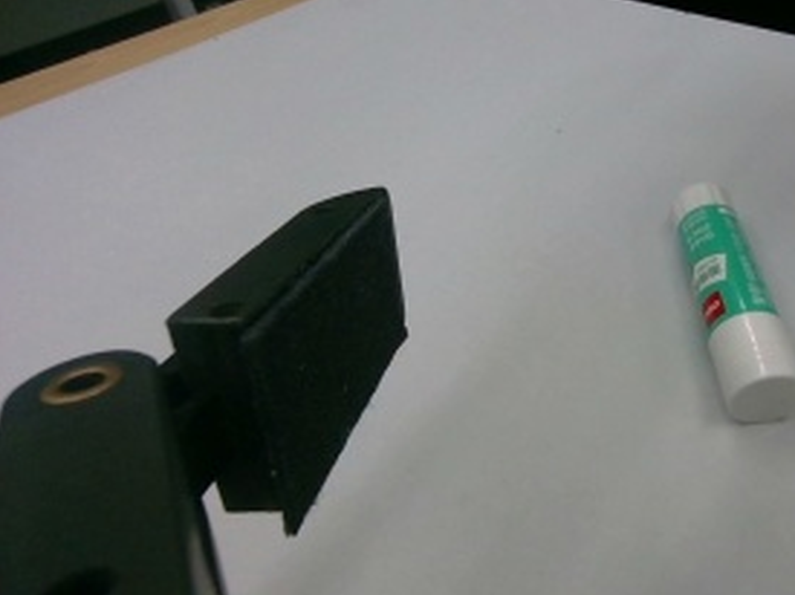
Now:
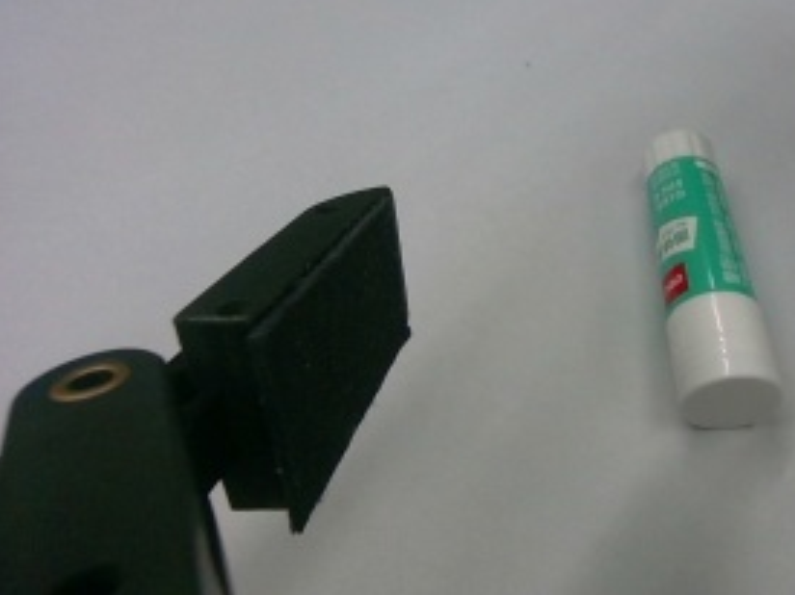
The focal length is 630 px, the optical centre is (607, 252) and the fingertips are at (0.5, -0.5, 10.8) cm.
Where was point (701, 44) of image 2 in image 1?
[705, 105]
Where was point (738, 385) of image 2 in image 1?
[774, 384]
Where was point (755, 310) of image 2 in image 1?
[780, 324]
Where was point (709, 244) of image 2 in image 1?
[737, 274]
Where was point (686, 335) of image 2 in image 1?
[728, 348]
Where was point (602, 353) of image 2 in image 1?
[657, 368]
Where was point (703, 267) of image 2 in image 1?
[735, 293]
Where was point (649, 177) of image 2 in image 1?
[679, 223]
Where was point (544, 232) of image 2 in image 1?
[595, 273]
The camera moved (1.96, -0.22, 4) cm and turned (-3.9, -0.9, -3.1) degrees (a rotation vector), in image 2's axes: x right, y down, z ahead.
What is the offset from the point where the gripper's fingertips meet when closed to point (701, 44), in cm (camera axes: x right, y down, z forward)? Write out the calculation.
Same point in image 1: (705, 105)
Lens distortion: small
With the camera's turn undone = (705, 105) rotated by (3.9, 0.9, 3.1) degrees = (726, 64)
Disparity in x = 726 - 701 = 25 px
Pixels from centre = 726 - 607 = 119 px
Depth = (focal length * move right - pixels from centre * move ahead) / disparity = (630 * 1.96 - 119 * 4) / 25 = (1234.8 - 476) / 25 = 758.8 / 25 = 30.4 cm
Right of the camera = (x - centre x) * depth / focal length = (701 - 607) * 30.4 / 630 = 4.5 cm
Down from the camera = (y - centre y) * depth / focal length = (44 - 252) * 30.4 / 630 = -10.0 cm
Offset = (right, down, depth) - fingertips = (4.5, -10.0, 30.4) - (0.5, -0.5, 10.8) = (4.0, -9.5, 19.6) cm
Between the fingers? no
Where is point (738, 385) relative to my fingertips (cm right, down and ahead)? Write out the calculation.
Same point in image 1: (774, 384)
Lens distortion: small
With the camera's turn undone = (774, 384) rotated by (3.9, 0.9, 3.1) degrees = (776, 349)
Disparity in x = 776 - 738 = 38 px
Pixels from centre = 776 - 607 = 169 px
Depth = (focal length * move right - pixels from centre * move ahead) / disparity = (630 * 1.96 - 169 * 4) / 38 = (1234.8 - 676) / 38 = 558.8 / 38 = 14.7 cm
Right of the camera = (x - centre x) * depth / focal length = (738 - 607) * 14.7 / 630 = 3.1 cm
Down from the camera = (y - centre y) * depth / focal length = (385 - 252) * 14.7 / 630 = 3.1 cm
Offset = (right, down, depth) - fingertips = (3.1, 3.1, 14.7) - (0.5, -0.5, 10.8) = (2.6, 3.6, 3.9) cm
Between the fingers? no
